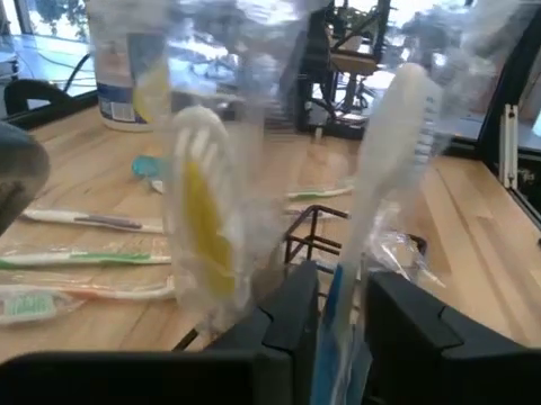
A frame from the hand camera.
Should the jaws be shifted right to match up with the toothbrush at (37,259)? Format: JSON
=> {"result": false}
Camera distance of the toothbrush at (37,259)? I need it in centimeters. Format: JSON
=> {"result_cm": 28.8}
